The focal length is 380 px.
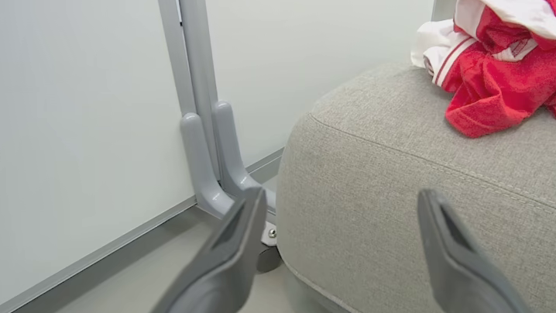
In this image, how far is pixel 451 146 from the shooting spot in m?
0.336

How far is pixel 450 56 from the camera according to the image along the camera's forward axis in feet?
1.245

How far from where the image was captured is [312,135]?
0.428m

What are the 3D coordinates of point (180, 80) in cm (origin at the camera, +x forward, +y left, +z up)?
(64.4, 15.4, 12.0)

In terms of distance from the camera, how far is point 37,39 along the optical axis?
0.485 m

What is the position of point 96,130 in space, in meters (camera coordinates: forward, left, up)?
(0.566, 0.250, 0.035)

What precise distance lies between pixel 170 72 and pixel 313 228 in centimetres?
35.2

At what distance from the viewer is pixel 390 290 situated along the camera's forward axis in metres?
0.376

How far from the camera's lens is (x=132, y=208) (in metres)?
0.645

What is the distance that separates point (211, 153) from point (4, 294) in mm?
366

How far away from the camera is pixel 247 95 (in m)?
0.756

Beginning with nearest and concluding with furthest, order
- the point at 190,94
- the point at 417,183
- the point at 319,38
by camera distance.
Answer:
the point at 417,183, the point at 190,94, the point at 319,38

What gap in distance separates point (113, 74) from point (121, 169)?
0.142 metres

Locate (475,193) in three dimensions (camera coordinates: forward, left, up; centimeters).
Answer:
(30.4, -16.9, -3.1)

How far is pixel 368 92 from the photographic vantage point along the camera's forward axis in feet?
1.432

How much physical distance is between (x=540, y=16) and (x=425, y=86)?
135 millimetres

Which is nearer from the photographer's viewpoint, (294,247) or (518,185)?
(518,185)

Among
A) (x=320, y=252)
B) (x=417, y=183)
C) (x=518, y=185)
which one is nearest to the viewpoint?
(x=518, y=185)

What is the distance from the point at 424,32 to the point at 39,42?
0.454 meters

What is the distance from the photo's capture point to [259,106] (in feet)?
2.596

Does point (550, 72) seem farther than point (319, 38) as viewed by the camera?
No

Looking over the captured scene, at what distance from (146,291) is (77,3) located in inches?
16.81

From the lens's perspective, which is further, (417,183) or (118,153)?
(118,153)
